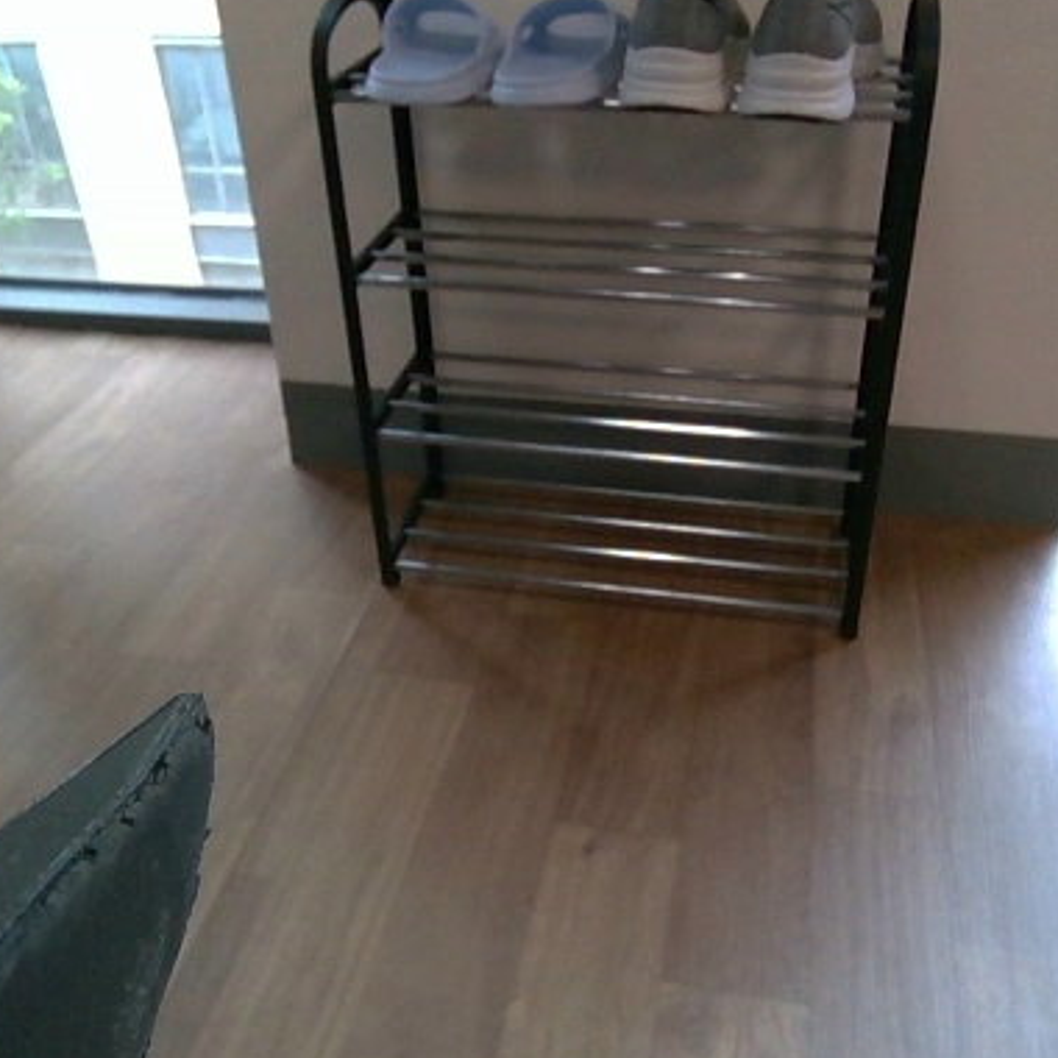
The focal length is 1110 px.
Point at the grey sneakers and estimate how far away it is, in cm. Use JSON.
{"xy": [806, 15], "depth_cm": 84.1}
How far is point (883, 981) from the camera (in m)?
0.779
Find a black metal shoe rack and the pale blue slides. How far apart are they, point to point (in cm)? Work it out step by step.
Black metal shoe rack: pixel (895, 263), depth ≈ 95.6 cm
Pale blue slides: pixel (494, 51), depth ≈ 93.8 cm
Difference in the image plane ≈ 38.7 cm
Depth difference = 95.6 − 93.8 = 1.8 cm
Straight-line distance = √(difference in the image plane² + depth difference²) = √(38.7² + 1.8²) = 38.7 cm
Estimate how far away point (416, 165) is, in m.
1.167
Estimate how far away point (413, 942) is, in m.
0.814
